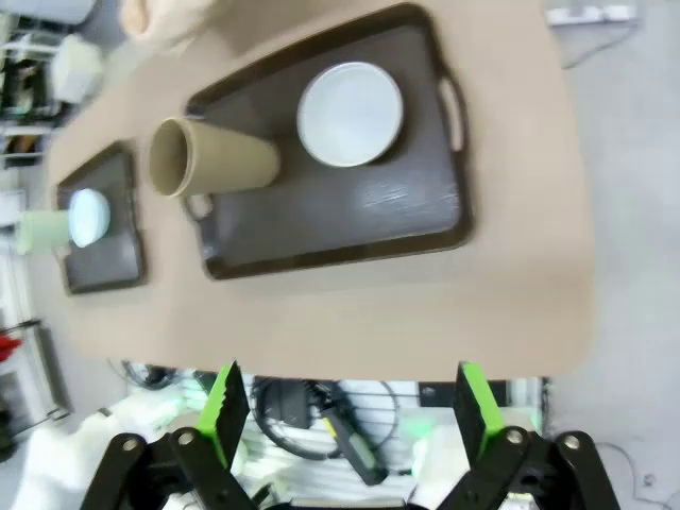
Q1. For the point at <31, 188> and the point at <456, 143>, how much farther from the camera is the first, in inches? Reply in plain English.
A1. Looks like 93.9 inches.

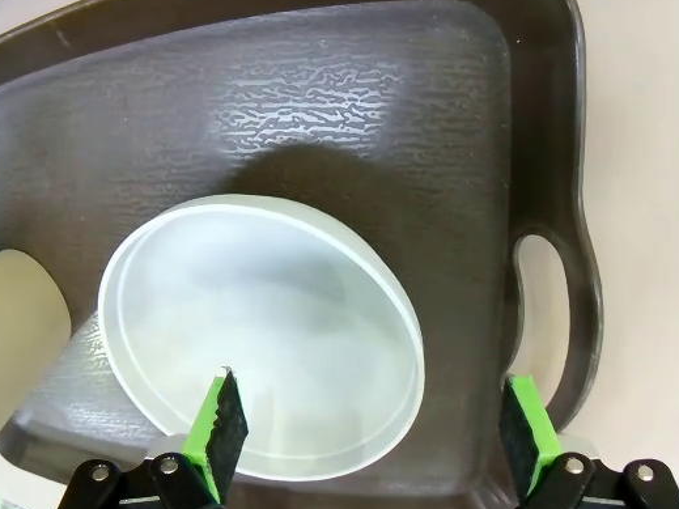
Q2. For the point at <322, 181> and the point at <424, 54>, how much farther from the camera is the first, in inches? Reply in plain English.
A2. Looks like 1.0 inches.

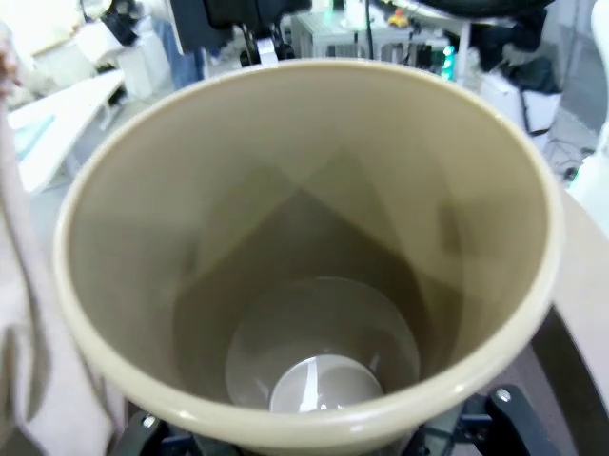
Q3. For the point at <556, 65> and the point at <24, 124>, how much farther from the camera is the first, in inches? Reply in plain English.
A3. Looks like 68.2 inches.

